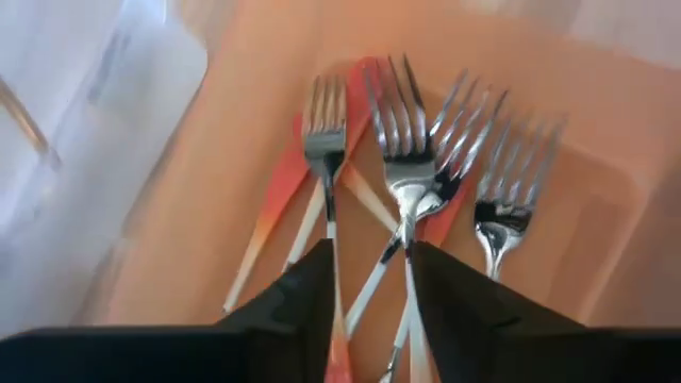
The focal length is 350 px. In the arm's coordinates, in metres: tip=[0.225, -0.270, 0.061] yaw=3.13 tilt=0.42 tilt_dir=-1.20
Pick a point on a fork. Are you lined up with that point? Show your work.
Fork: at (504, 209)
Where the gripper would land: (385, 237)
Offset right in the picture ≈ 0.056 m
Offset up in the picture ≈ 0.014 m
Picture right, in the arm's axes = (cos(yaw), sin(yaw)) = (cos(3.13), sin(3.13)) = (-1.000, 0.012)
Picture up, in the arm's axes = (-sin(yaw), cos(yaw)) = (-0.012, -1.000)
Move = offset right × picture right + offset up × picture up = 0.056 × (-1.000, 0.012) + 0.014 × (-0.012, -1.000) = (-0.056, -0.013) m
Goal = tip + move = (0.225, -0.270) + (-0.056, -0.013) = (0.169, -0.283) m
Distance to move = √((-0.056)² + (-0.013)²) = 0.057 m
Lined up (within 0.02 m)? 0.057 ≥ 0.02, so no
